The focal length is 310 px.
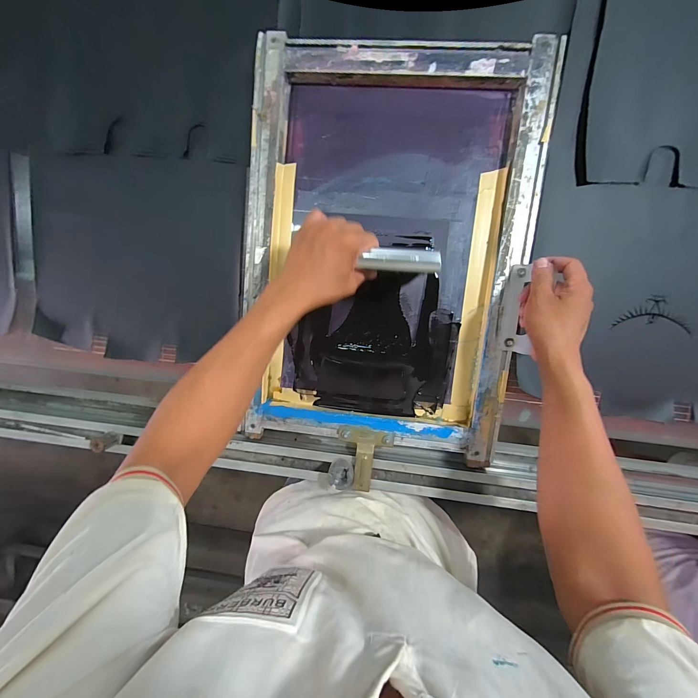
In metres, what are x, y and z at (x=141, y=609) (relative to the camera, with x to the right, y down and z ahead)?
(-0.129, 0.162, 0.194)

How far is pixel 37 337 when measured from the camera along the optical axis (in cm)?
54.4

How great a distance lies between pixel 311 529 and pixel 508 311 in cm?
40.7

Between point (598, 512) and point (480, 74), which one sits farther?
point (480, 74)

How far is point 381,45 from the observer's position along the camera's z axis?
41.2 cm

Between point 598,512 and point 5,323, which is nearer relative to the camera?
point 598,512

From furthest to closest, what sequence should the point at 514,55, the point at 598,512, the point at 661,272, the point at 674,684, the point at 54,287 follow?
the point at 54,287
the point at 661,272
the point at 514,55
the point at 598,512
the point at 674,684

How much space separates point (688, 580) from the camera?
1.920 feet

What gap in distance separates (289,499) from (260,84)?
0.615 metres

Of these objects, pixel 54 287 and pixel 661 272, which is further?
pixel 54 287

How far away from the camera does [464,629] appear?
0.797 feet

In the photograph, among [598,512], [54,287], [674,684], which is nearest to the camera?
[674,684]

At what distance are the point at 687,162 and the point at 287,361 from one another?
611 millimetres

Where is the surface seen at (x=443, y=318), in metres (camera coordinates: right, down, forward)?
(0.142, -0.047, 0.472)

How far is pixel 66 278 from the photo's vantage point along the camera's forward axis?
52.3 centimetres

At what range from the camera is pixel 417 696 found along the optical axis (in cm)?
17.3

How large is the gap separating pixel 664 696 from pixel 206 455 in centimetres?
36.9

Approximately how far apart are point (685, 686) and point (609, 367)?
14.48 inches

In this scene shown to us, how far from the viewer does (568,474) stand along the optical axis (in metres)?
0.311

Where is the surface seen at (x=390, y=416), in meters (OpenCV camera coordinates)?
(0.063, 0.103, 0.476)

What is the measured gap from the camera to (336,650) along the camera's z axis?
193mm

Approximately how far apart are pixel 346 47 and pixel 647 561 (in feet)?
2.138

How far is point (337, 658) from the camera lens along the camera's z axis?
0.188 meters
